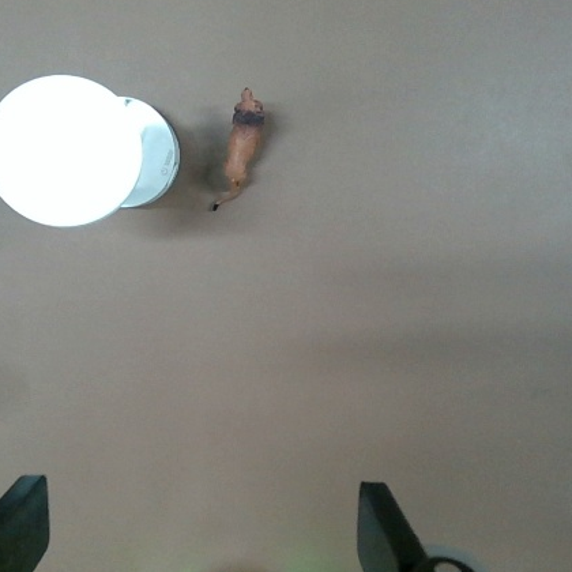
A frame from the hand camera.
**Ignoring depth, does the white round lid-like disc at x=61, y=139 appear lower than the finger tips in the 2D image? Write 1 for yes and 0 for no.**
0

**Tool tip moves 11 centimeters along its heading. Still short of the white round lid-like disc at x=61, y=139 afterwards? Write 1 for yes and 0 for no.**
1

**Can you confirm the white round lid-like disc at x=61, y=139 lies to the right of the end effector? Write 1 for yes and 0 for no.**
0

